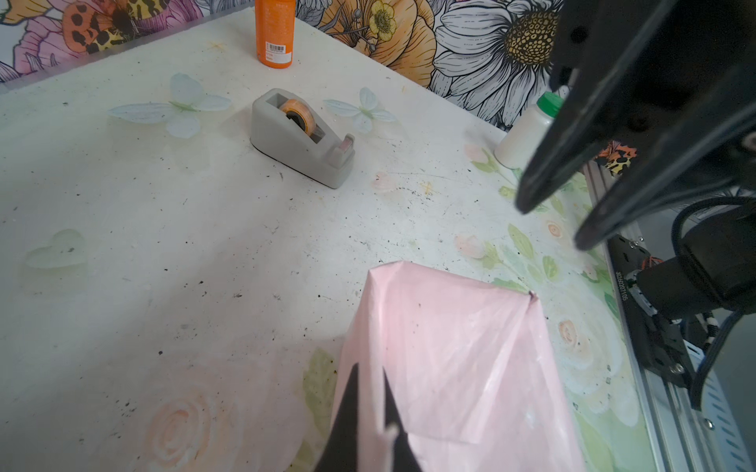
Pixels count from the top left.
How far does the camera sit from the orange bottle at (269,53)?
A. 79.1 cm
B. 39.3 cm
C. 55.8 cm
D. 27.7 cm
B

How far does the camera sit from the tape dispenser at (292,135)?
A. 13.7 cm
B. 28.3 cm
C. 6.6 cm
B

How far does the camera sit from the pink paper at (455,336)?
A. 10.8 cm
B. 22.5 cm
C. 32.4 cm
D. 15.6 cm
A

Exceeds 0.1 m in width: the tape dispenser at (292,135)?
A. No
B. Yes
A

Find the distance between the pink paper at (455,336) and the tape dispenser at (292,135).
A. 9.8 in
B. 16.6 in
A

